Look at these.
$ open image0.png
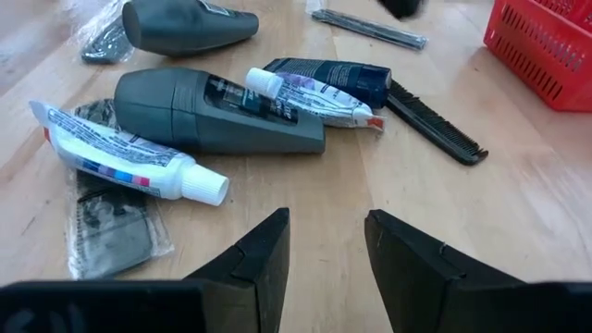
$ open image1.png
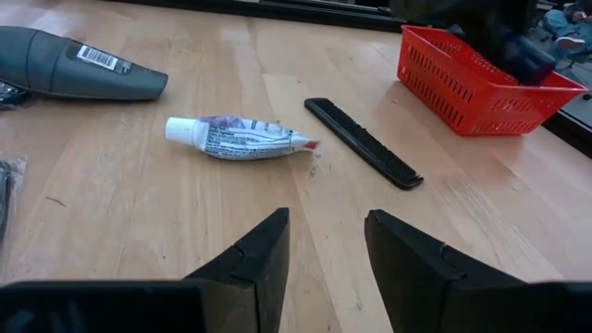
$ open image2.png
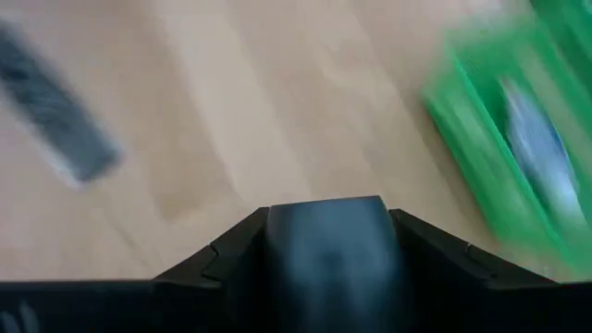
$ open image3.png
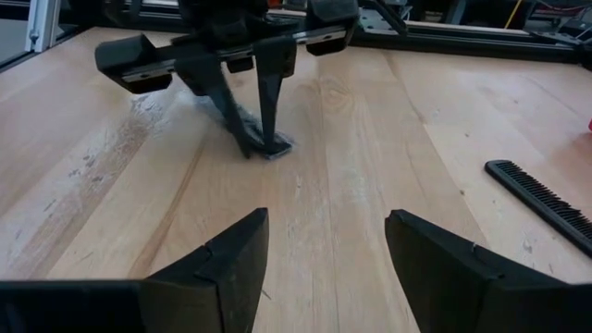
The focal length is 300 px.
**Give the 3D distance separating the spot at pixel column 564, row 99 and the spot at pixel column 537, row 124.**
~9.5 cm

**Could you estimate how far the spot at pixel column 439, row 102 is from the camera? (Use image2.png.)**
~20.9 cm

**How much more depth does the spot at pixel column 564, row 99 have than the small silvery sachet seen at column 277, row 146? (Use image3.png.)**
~11.1 cm

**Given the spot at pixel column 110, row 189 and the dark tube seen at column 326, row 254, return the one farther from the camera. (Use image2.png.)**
the spot at pixel column 110, row 189

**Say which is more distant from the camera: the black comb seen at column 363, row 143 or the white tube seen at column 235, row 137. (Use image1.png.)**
the black comb

